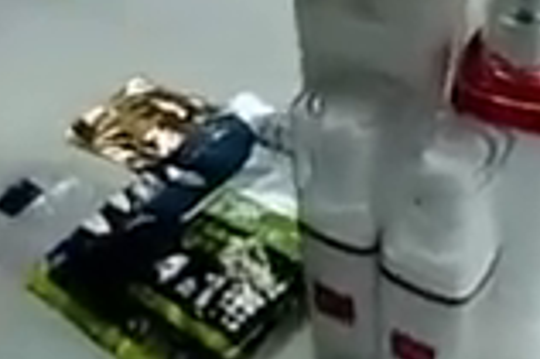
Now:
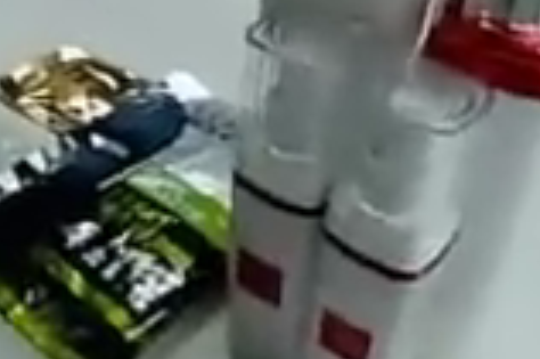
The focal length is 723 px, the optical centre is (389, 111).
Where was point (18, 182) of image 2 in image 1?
[107, 225]
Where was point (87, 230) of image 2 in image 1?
[177, 263]
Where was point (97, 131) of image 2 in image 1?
[172, 163]
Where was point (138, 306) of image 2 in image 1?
[232, 327]
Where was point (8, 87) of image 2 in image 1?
[82, 130]
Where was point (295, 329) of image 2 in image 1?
[371, 345]
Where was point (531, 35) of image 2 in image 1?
out of view
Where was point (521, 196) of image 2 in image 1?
out of view
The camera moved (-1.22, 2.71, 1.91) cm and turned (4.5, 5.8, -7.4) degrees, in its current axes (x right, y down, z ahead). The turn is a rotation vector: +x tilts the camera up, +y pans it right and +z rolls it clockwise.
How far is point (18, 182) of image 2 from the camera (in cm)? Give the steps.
Match in image 1: (107, 225)
Lens distortion: too large to triangulate
Depth ~ 27.1 cm
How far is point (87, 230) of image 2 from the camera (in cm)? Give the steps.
Match in image 1: (177, 263)
Lens distortion: too large to triangulate
Depth ~ 25.6 cm
